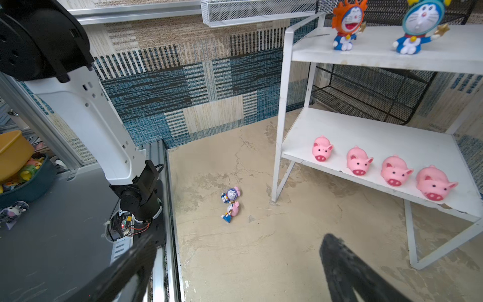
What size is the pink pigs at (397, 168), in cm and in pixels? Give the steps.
Physical size: about 4.0 cm
Edge pixels: (385, 181), (404, 161)
Size in the image = sqrt((404 - 385)^2 + (181 - 161)^2) = 28 px
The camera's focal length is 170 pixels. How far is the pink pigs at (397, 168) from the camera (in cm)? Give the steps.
Depth = focal length * physical size / size in the image = 170 * 4.0 / 28 = 24.3 cm
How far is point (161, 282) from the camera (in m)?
0.339
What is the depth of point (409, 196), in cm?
25.2
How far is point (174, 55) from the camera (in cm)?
56.0
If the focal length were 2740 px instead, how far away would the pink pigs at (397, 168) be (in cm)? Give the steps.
Depth = focal length * physical size / size in the image = 2740 * 4.0 / 28 = 391.4 cm
